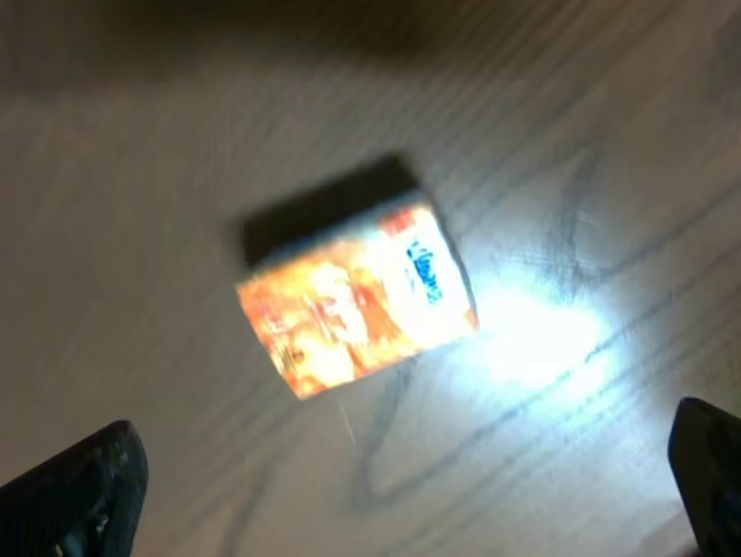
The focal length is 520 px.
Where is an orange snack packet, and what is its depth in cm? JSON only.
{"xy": [360, 302], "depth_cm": 17.9}
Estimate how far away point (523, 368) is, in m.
0.222
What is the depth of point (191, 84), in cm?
18.3
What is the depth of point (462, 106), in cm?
18.7
